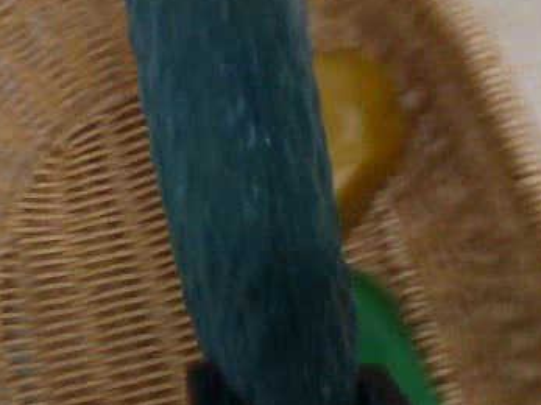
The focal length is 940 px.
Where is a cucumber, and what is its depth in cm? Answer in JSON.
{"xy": [215, 5], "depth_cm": 17.0}
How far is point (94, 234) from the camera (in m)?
0.363
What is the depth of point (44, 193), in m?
0.378
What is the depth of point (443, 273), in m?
0.320
